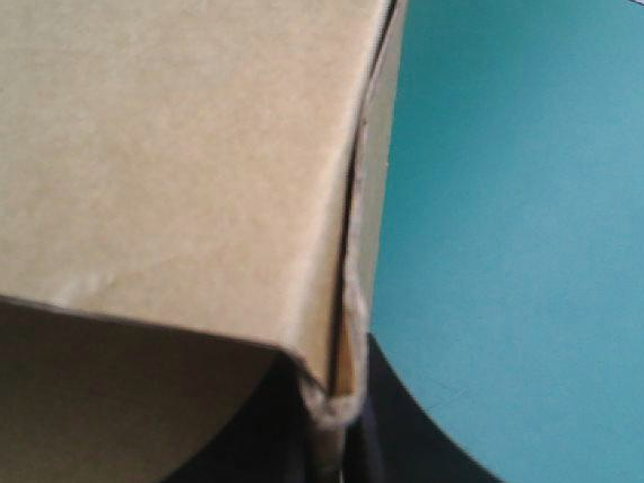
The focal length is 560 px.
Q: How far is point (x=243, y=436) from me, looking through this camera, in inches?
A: 3.1 inches
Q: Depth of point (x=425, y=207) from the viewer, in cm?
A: 30.4 centimetres
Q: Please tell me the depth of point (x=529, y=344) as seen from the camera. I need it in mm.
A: 265 millimetres
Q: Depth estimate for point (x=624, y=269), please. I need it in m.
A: 0.281 metres
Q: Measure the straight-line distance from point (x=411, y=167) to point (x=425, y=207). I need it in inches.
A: 1.1 inches
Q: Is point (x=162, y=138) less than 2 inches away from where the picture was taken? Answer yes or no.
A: No
